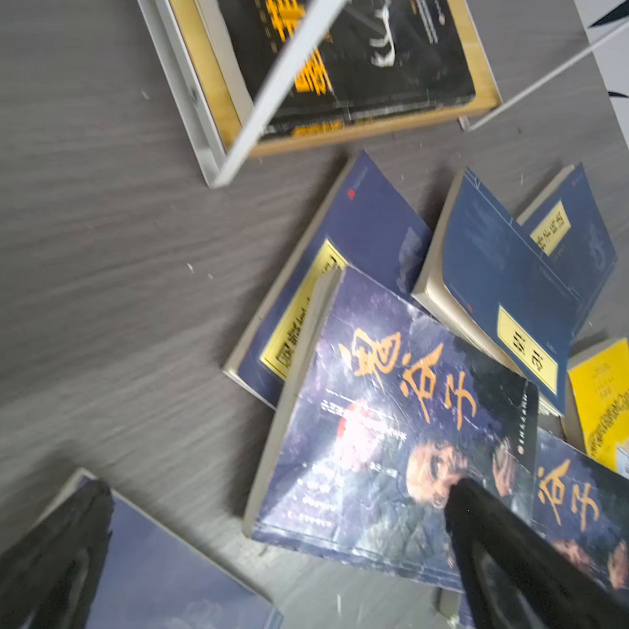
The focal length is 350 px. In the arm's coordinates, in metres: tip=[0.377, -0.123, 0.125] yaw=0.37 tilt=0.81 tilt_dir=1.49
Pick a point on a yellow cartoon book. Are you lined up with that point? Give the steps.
Yellow cartoon book: pixel (612, 431)
Spot straight below the gripper: (189, 448)
Error right in the picture ≈ 0.426 m
Error up in the picture ≈ -0.010 m, after correcting for the viewing angle (in raw pixels, the point is above the landing spot)
Picture right, in the arm's axes = (cos(yaw), sin(yaw)) = (cos(0.37), sin(0.37)) = (0.932, 0.362)
Picture up, in the arm's axes = (-sin(yaw), cos(yaw)) = (-0.362, 0.932)
Move = error right × picture right + error up × picture up = 0.426 × (0.932, 0.362) + (-0.010) × (-0.362, 0.932) = (0.401, 0.145) m
Target = tip + move = (0.377, -0.123) + (0.401, 0.145) = (0.778, 0.022) m
Distance to move = √(0.401² + 0.145²) = 0.426 m
Lined up (within 0.02 m)? 0.426 ≥ 0.02, so no
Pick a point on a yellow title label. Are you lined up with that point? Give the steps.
Yellow title label: pixel (532, 355)
Spot straight below the gripper: (189, 448)
Error right in the picture ≈ 0.293 m
Error up in the picture ≈ 0.057 m
Picture right, in the arm's axes = (cos(yaw), sin(yaw)) = (cos(0.37), sin(0.37)) = (0.932, 0.362)
Picture up, in the arm's axes = (-sin(yaw), cos(yaw)) = (-0.362, 0.932)
Move = error right × picture right + error up × picture up = 0.293 × (0.932, 0.362) + 0.057 × (-0.362, 0.932) = (0.252, 0.159) m
Target = tip + move = (0.377, -0.123) + (0.252, 0.159) = (0.629, 0.036) m
Distance to move = √(0.252² + 0.159²) = 0.298 m
Lined up (within 0.02 m)? 0.298 ≥ 0.02, so no
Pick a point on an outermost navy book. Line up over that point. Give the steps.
Outermost navy book: pixel (402, 413)
Spot straight below the gripper: (189, 448)
Error right in the picture ≈ 0.133 m
Error up in the picture ≈ 0.015 m
Picture right, in the arm's axes = (cos(yaw), sin(yaw)) = (cos(0.37), sin(0.37)) = (0.932, 0.362)
Picture up, in the arm's axes = (-sin(yaw), cos(yaw)) = (-0.362, 0.932)
Move = error right × picture right + error up × picture up = 0.133 × (0.932, 0.362) + 0.015 × (-0.362, 0.932) = (0.119, 0.062) m
Target = tip + move = (0.377, -0.123) + (0.119, 0.062) = (0.496, -0.061) m
Distance to move = √(0.119² + 0.062²) = 0.134 m
Lined up to begin with (within 0.02 m)? 0.134 ≥ 0.02, so no
